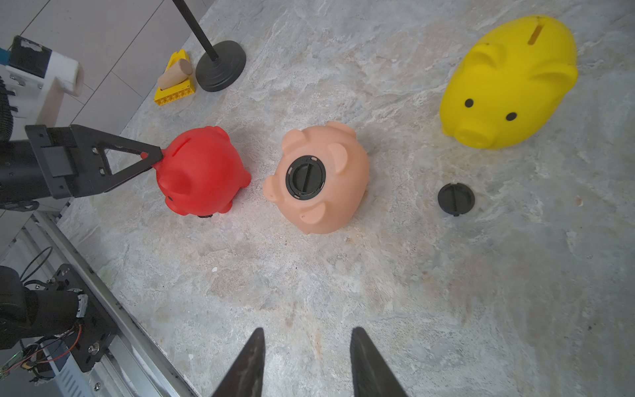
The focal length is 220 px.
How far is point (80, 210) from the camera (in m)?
0.475
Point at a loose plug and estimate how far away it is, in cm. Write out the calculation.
Location: (456, 199)
Endpoints: (450, 183), (461, 214)
Apparent size = sqrt((461 - 450)^2 + (214 - 183)^2) = 33 px
Real size: about 3.7 cm
Distance = focal length * real size / apparent size = 220 * 3.7 / 33 = 24.7 cm
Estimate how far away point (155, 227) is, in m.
0.397
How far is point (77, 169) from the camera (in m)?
0.225
